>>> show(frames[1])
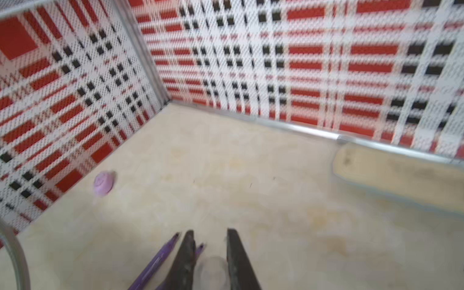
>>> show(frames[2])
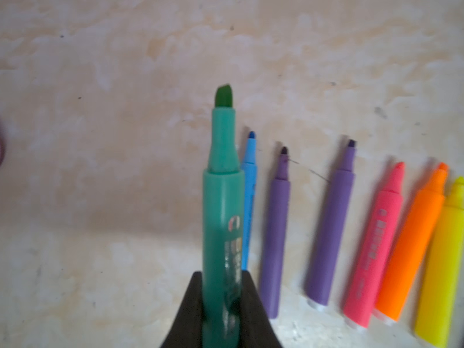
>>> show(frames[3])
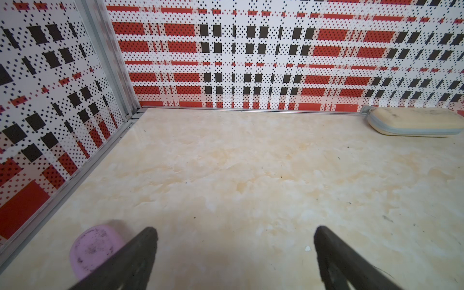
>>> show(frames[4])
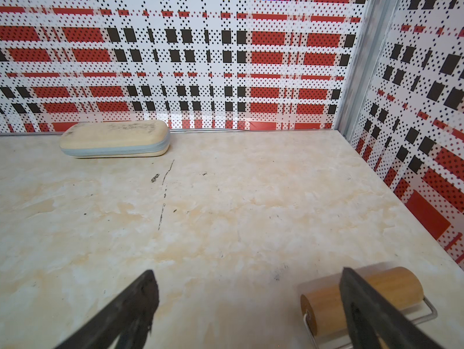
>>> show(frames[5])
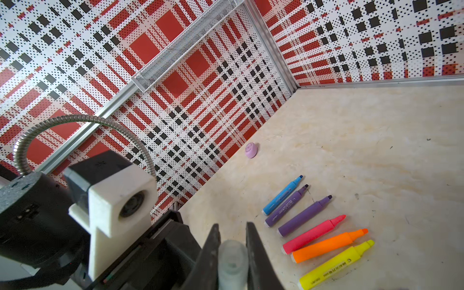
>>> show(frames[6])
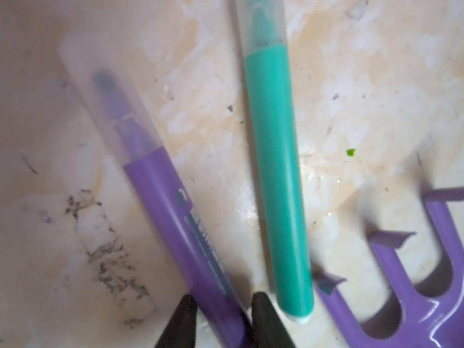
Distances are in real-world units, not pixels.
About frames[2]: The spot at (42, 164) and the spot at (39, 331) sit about 0.123 metres from each other.
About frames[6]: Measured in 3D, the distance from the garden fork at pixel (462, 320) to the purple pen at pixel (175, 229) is 0.147 metres.
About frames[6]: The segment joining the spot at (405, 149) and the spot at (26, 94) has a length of 0.145 metres.
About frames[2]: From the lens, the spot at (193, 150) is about 0.162 metres away.
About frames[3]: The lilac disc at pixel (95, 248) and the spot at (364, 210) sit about 0.329 metres from each other.
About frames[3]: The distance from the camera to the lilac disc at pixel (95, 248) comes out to 0.160 metres.
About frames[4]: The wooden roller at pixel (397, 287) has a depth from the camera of 0.159 metres.
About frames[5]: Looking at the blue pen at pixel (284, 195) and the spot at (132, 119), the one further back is the spot at (132, 119).
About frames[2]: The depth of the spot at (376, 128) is 0.173 metres.
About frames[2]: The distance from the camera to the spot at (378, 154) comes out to 0.172 metres.
